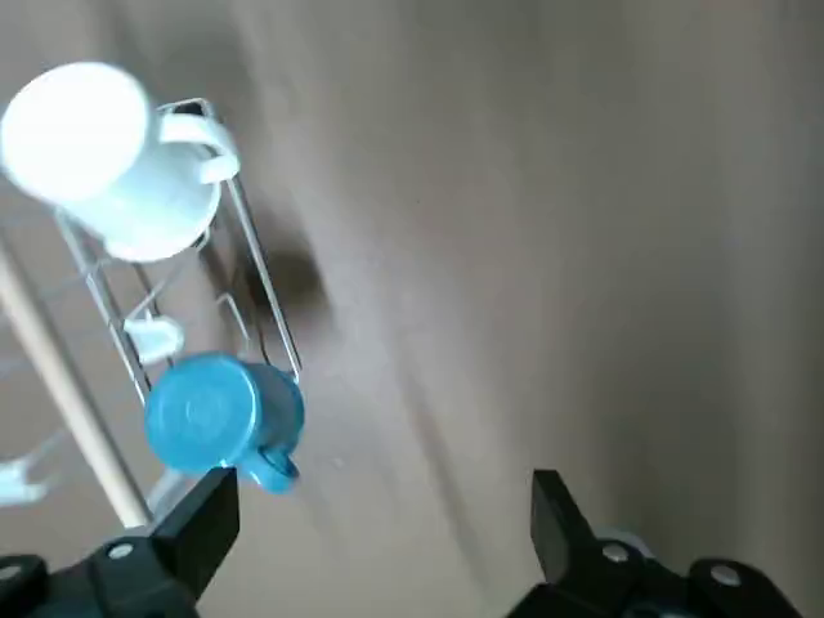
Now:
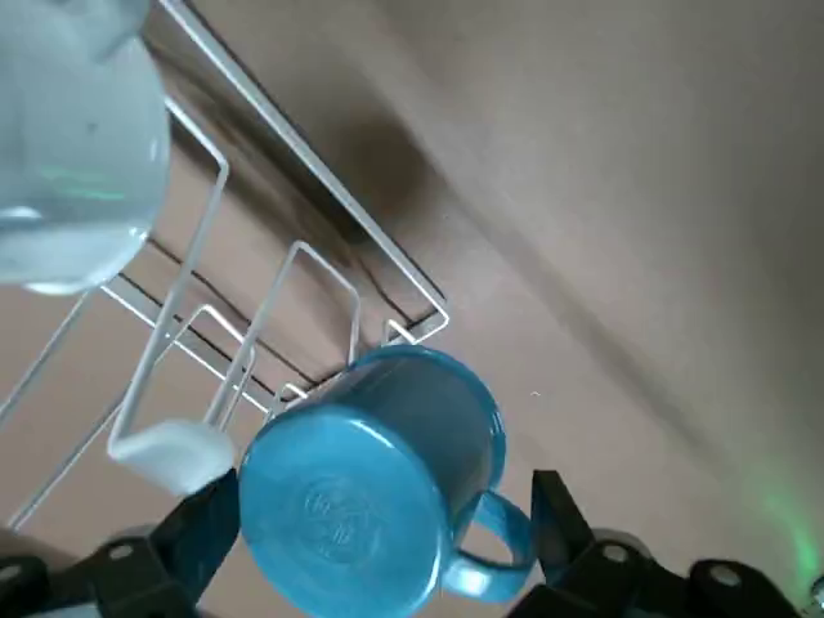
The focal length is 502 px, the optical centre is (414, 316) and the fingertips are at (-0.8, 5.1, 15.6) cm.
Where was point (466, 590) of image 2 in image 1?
[257, 478]
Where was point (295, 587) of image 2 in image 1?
[162, 441]
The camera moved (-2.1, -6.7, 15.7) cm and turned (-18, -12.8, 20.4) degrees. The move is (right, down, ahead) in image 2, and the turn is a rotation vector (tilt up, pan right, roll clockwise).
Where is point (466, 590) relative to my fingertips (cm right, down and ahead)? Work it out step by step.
Match in image 1: (257, 478)
Lens distortion: small
With the camera's turn undone = (257, 478) rotated by (18, 12.8, -20.4) degrees = (411, 336)
Parallax in y = 336 - 590 = -254 px
Pixels from centre = 336 - 316 = 20 px
Depth = (focal length · move down - pixels from centre · move ahead) / parallax = (502 · (-6.7) - 20 · 15.7) / (-254) = (-3363.4 - 314) / (-254) = -3677.4 / (-254) = 14.5 cm
Right of the camera = (x - centre x) · depth / focal length = (466 - 414) · 14.5 / 502 = 1.5 cm
Down from the camera = (y - centre y) · depth / focal length = (590 - 316) · 14.5 / 502 = 7.9 cm
From the fingertips = (right, down, depth) - fingertips = (1.5, 7.9, 14.5) - (-0.8, 5.1, 15.6) = (2.3, 2.8, -1.1) cm
Between the fingers? no
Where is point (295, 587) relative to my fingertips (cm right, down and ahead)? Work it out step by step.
Match in image 1: (162, 441)
Lens distortion: small
With the camera's turn undone = (162, 441) rotated by (18, 12.8, -20.4) degrees = (322, 332)
Parallax in y = 332 - 587 = -255 px
Pixels from centre = 332 - 316 = 16 px
Depth = (focal length · move down - pixels from centre · move ahead) / parallax = (502 · (-6.7) - 16 · 15.7) / (-255) = (-3363.4 - 251.2) / (-255) = -3614.6 / (-255) = 14.2 cm
Right of the camera = (x - centre x) · depth / focal length = (295 - 414) · 14.2 / 502 = -3.4 cm
Down from the camera = (y - centre y) · depth / focal length = (587 - 316) · 14.2 / 502 = 7.7 cm
From the fingertips = (right, down, depth) - fingertips = (-3.4, 7.7, 14.2) - (-0.8, 5.1, 15.6) = (-2.6, 2.6, -1.4) cm
Between the fingers? no
